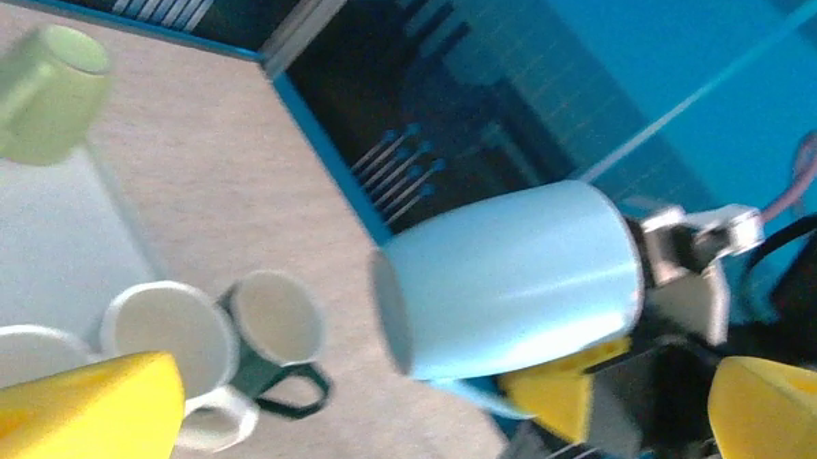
Prompt: To bring the light blue mug @ (521, 279) to the white mug @ (161, 316), should the robot move it toward the left or the right side of the image?
Response: left

Prompt: From where the camera sits, is the white mug @ (161, 316) farther or closer than the light blue mug @ (521, 279)?
Response: farther

